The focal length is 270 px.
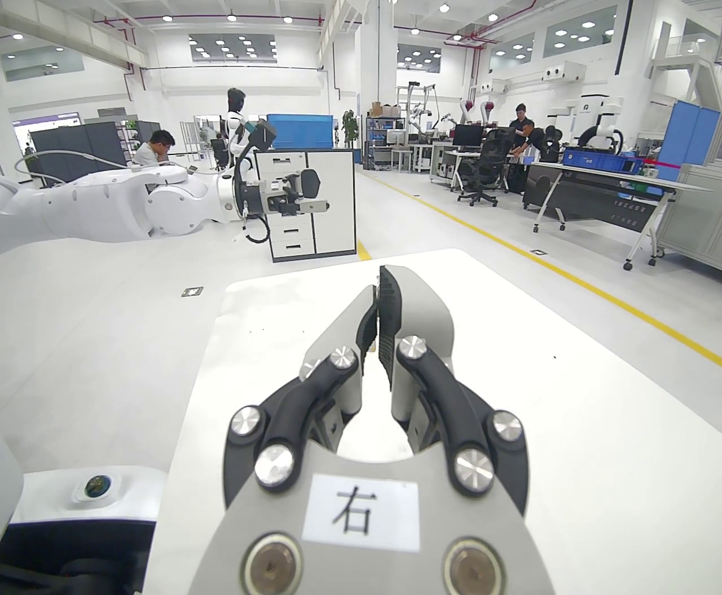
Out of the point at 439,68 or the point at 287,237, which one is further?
the point at 439,68

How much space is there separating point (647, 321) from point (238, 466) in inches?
87.30

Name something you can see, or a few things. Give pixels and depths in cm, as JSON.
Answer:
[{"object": "table", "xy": [535, 367], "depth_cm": 37.2}]

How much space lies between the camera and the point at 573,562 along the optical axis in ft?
0.621

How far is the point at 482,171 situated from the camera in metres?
4.016

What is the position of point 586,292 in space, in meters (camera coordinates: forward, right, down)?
(1.853, 1.457, 0.077)

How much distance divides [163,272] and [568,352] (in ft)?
9.191

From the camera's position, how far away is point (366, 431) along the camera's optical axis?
30.0 centimetres

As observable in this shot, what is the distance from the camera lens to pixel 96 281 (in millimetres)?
2097

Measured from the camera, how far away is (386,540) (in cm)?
4.9

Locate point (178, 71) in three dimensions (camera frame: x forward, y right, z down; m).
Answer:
(5.384, -4.305, -4.554)

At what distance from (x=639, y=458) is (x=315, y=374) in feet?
1.210

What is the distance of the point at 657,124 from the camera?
4233mm

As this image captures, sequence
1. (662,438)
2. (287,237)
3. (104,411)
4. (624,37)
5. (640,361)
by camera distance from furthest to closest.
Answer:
(624,37), (287,237), (640,361), (104,411), (662,438)

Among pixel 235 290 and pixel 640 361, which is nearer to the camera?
pixel 235 290

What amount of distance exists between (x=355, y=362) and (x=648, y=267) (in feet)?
9.878

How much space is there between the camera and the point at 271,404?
2.98 inches

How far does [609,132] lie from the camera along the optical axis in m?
2.813
